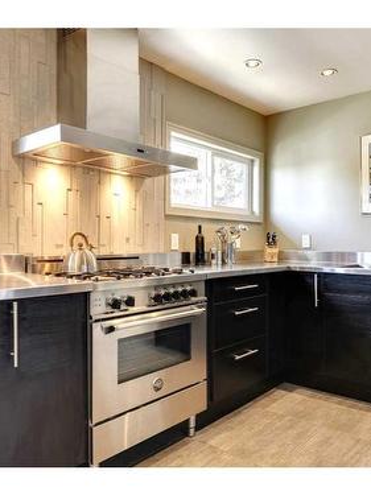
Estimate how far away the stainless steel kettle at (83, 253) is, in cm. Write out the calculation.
Opposite edges: (81, 232), (81, 274)
Actual size ≈ 21.8 cm
Apparent size = 274 − 232 = 42 px
Focal length ≈ 390 px
Distance = focal length × actual size ÷ apparent size = 390 × 21.8 ÷ 42 = 202.4 cm
